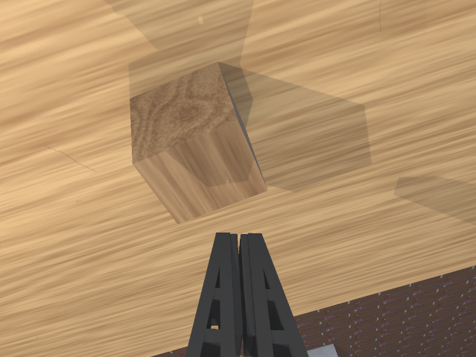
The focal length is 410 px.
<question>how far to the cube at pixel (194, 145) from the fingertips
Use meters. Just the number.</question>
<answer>0.033</answer>
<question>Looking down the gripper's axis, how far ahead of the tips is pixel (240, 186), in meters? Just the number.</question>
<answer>0.022</answer>
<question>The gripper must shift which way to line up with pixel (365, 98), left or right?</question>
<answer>right</answer>
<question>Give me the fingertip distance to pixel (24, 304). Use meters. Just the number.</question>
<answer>0.168</answer>
